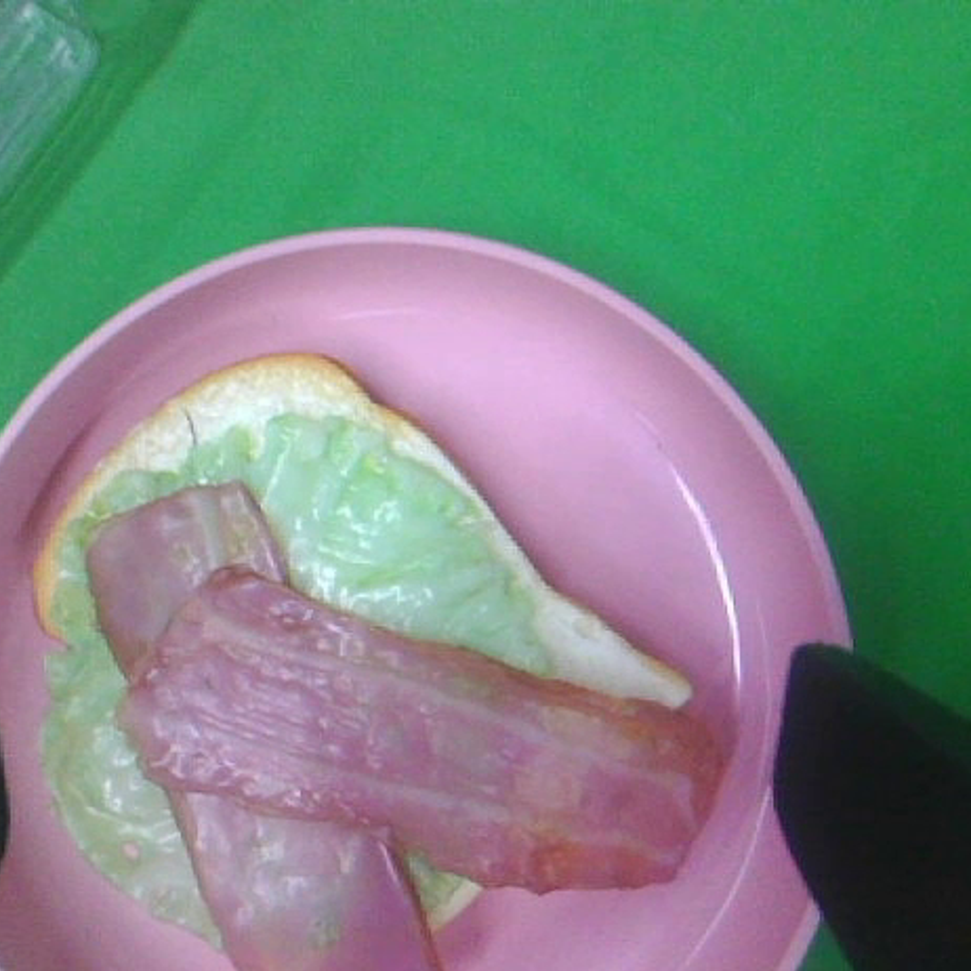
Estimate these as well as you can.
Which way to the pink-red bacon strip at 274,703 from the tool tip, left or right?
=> left
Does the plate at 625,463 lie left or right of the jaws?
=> right
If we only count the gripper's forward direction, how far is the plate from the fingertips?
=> 5.4 inches
